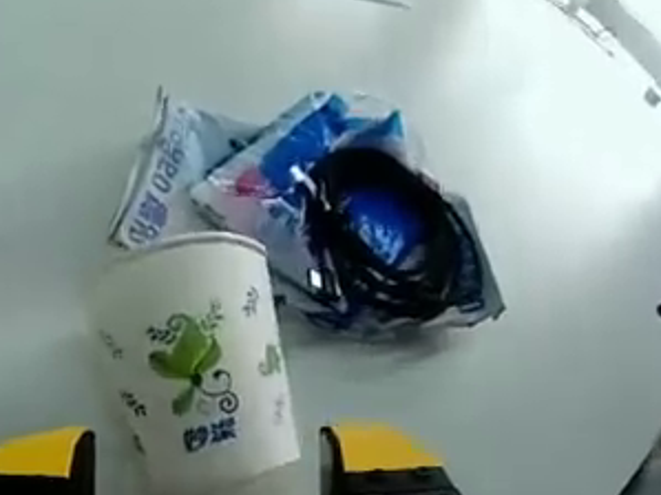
Operator: does pixel column 471, row 219 sit closer to the lens than pixel column 516, row 54 does
(Y/N)
Robot: Y
Operator: Tell me the distance between the camera and pixel column 381, row 146.
Robot: 27.6 cm
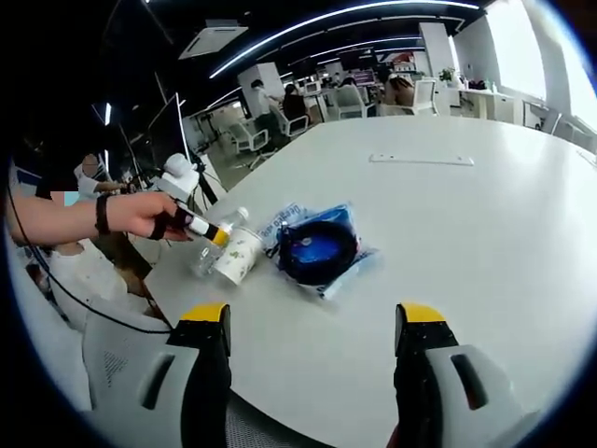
Operator: does pixel column 322, row 350 sit closer to the lens than pixel column 261, row 136 does
(Y/N)
Robot: Y
Operator: Tell me the distance between the camera and pixel column 171, row 182.
Robot: 27.0 cm
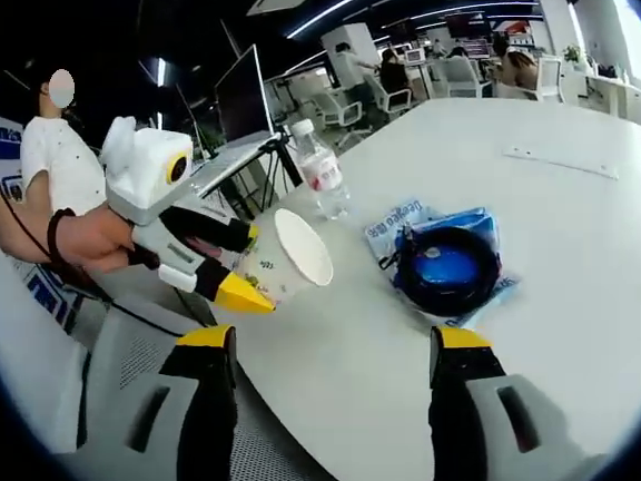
Operator: does pixel column 329, row 312 sit closer to the lens than pixel column 383, row 412 does
(Y/N)
Robot: N
Operator: Tell me the distance between the camera and pixel column 168, row 264.
Robot: 14.7 cm
